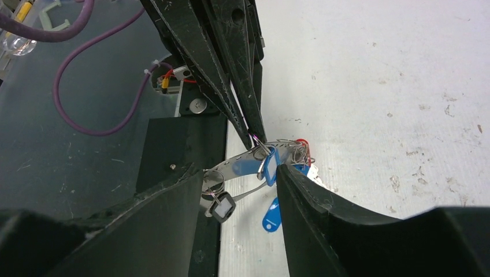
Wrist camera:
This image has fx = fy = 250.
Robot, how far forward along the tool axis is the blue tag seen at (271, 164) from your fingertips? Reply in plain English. 15 mm from the fingertips.
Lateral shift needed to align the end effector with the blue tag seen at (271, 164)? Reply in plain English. 22 mm to the right, approximately.
